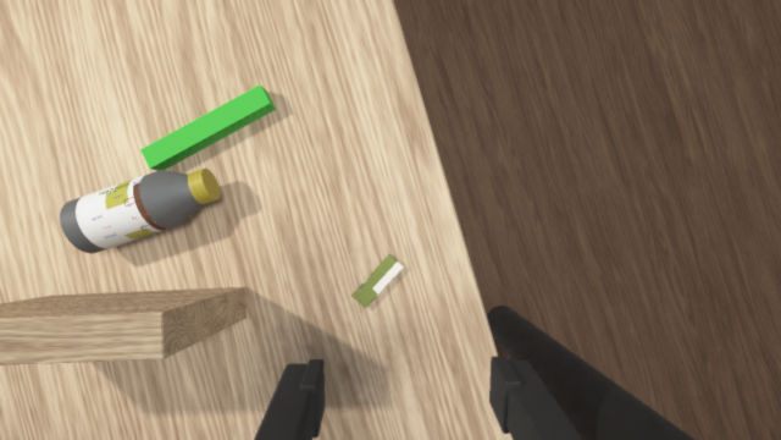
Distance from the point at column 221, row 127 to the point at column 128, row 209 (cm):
10.6
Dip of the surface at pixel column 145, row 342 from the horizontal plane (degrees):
0
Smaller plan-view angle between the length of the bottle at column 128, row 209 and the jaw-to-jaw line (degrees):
18
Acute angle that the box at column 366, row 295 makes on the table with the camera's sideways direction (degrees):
47
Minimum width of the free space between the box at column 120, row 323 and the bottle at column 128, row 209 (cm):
3.9
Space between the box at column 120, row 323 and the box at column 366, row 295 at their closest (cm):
10.1
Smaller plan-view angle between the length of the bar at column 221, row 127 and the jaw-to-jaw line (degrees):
27
